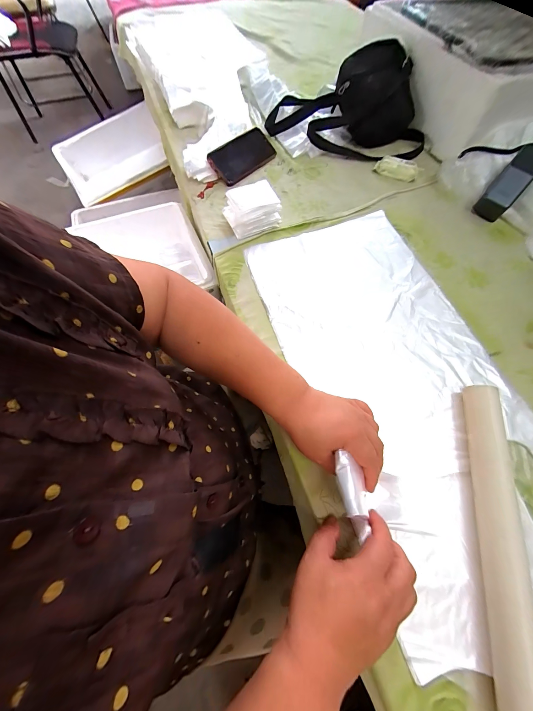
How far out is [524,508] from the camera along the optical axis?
1.050 ft

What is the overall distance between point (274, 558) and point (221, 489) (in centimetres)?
22.2

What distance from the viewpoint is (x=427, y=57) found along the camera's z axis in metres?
0.520

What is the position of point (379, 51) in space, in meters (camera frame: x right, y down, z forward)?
(0.244, -0.658, 0.562)

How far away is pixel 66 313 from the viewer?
0.589ft

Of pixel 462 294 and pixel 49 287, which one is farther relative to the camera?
pixel 462 294

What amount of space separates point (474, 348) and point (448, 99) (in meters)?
0.511

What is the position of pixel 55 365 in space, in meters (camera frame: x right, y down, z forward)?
(-0.127, 0.006, 0.157)

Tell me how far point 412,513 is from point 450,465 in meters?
0.087

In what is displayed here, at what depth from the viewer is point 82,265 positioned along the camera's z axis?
0.210m

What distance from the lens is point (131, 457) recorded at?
0.593ft

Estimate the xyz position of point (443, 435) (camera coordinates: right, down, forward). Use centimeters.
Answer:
(24.4, 11.0, 35.7)

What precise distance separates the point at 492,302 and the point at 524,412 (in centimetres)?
19.2

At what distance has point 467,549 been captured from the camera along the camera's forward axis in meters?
0.305

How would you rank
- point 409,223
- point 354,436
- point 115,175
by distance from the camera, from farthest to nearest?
point 115,175
point 409,223
point 354,436

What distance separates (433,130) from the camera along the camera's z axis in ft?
1.946

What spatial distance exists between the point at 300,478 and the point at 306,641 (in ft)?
0.480

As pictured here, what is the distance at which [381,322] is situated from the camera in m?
0.436

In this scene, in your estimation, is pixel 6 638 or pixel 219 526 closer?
pixel 6 638

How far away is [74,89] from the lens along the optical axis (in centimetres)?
167.0

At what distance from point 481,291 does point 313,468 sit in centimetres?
42.9

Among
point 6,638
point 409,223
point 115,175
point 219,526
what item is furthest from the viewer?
point 115,175

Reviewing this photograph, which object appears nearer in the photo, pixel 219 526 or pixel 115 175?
pixel 219 526
